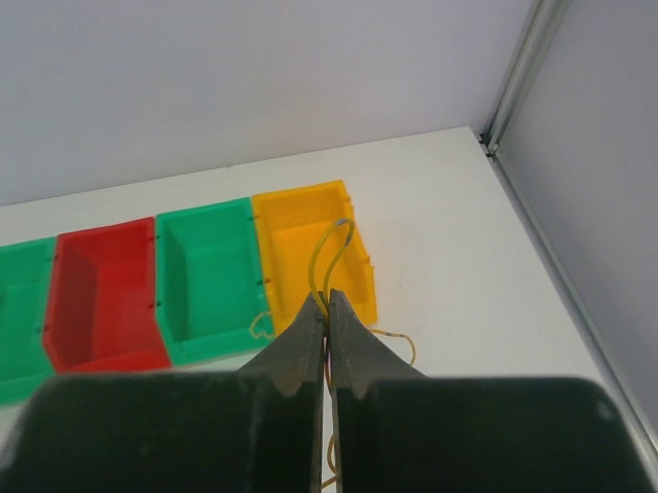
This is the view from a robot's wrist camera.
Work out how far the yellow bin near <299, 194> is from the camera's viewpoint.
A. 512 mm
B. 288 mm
A
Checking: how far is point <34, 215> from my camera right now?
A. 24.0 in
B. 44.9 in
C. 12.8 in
A
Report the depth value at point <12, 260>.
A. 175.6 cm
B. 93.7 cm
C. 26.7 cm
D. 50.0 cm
D
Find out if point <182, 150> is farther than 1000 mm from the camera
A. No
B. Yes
A
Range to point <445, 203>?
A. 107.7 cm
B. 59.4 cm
B
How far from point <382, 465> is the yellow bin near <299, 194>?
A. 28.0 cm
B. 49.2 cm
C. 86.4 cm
B
